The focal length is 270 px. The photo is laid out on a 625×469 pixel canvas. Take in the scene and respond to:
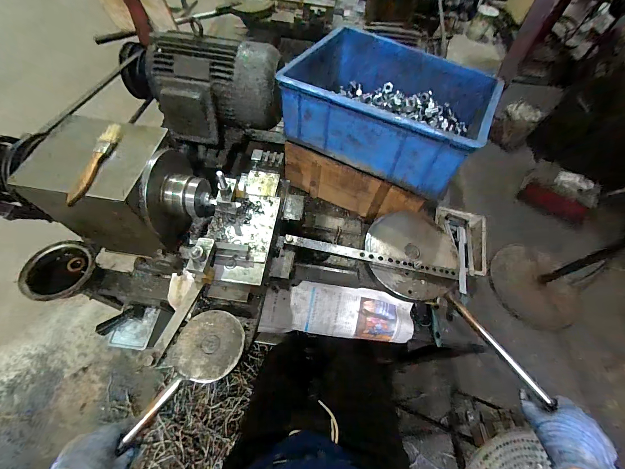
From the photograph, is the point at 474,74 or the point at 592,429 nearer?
the point at 592,429

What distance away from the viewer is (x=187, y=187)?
1.454ft

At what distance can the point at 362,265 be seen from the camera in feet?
1.766

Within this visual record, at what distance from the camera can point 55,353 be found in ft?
3.832

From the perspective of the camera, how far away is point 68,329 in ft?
3.935

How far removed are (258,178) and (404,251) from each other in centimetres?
34.4

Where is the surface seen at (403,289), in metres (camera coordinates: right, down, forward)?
(0.172, 0.103, 0.499)

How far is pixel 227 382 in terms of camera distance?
1.053m

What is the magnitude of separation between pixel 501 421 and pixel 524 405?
6.63 inches

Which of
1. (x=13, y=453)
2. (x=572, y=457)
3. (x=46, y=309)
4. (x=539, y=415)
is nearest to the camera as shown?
(x=572, y=457)

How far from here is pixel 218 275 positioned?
16.92 inches

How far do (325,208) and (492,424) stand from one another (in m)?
0.619

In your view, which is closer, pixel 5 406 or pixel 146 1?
pixel 146 1

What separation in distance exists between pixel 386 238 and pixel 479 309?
57.17 inches

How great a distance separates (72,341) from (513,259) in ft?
7.520

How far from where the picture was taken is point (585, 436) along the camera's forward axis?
0.381 metres

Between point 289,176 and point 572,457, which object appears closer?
point 572,457

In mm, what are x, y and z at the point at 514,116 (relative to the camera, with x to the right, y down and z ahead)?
(1492, -873, 1970)

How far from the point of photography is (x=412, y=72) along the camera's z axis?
66.5 centimetres

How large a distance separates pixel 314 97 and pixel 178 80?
0.302m

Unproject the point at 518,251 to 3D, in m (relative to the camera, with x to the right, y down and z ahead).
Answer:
(1.171, 0.096, 1.512)

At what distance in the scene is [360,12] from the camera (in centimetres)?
108.0

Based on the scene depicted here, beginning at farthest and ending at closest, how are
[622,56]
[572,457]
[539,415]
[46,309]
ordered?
[622,56]
[46,309]
[539,415]
[572,457]
